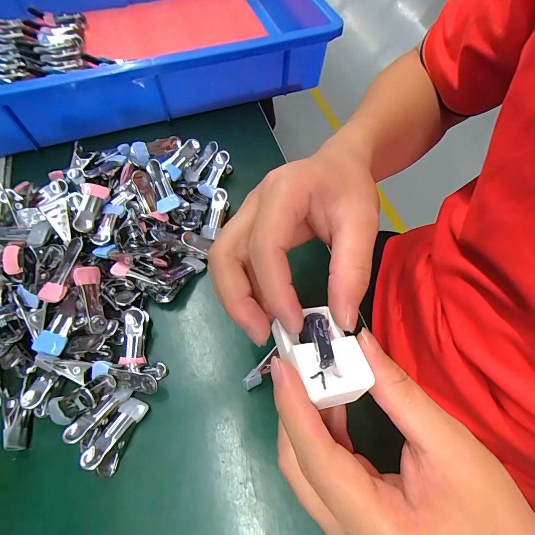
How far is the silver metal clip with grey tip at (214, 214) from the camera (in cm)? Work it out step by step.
Endpoints: (224, 189), (208, 239)
Actual span ≈ 5.2 cm
Span in pixels = sqrt((224 - 208)^2 + (239 - 189)^2) = 52 px
Focal length ≈ 330 px
Depth = focal length * actual span / span in pixels = 330 * 5.2 / 52 = 33.0 cm
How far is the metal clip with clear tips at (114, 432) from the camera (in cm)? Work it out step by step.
Endpoints: (133, 397), (93, 470)
Actual span ≈ 5.9 cm
Span in pixels = sqrt((133 - 93)^2 + (470 - 397)^2) = 83 px
Depth = focal length * actual span / span in pixels = 330 * 5.9 / 83 = 23.5 cm
